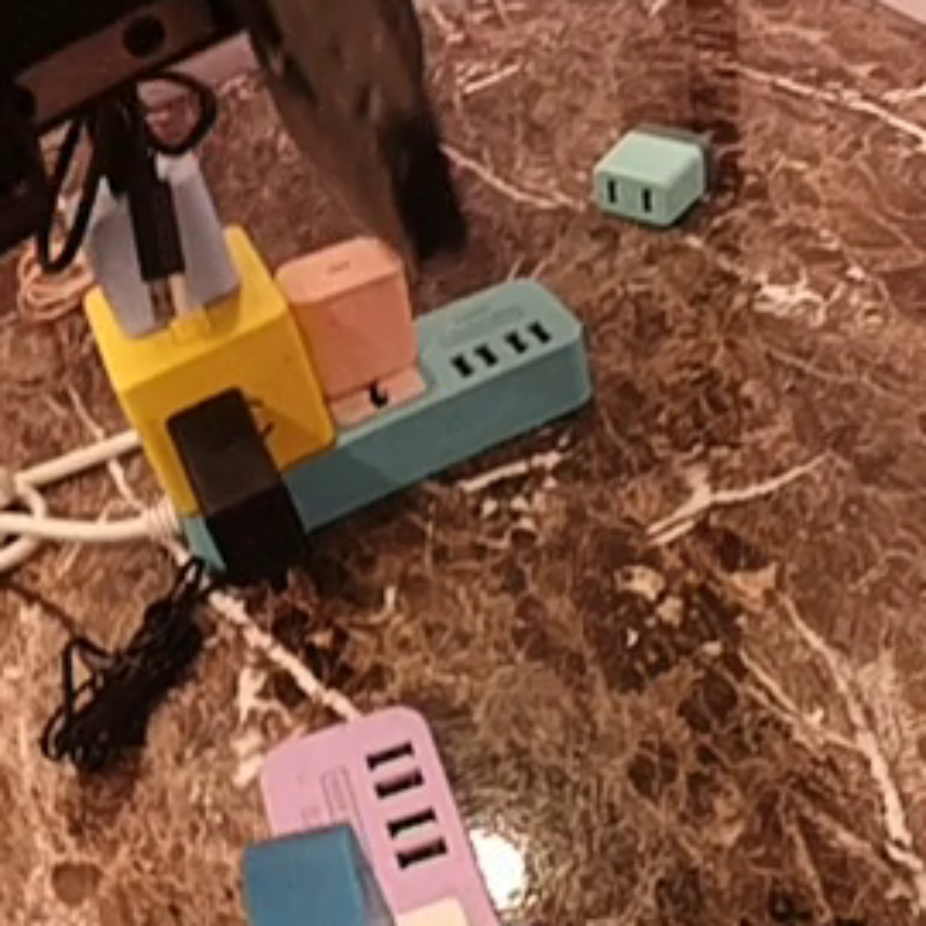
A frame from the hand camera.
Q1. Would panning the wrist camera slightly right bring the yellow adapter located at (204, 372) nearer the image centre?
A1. no

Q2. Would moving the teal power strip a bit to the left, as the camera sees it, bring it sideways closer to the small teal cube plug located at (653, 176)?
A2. no

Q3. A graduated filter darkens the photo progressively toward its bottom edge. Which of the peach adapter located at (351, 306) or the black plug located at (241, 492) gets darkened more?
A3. the black plug

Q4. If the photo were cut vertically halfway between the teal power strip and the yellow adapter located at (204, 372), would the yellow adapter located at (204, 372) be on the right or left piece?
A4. left

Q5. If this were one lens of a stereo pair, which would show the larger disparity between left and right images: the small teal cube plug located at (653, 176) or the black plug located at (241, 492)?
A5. the black plug

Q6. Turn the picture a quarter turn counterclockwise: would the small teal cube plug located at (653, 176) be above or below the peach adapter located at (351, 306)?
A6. above

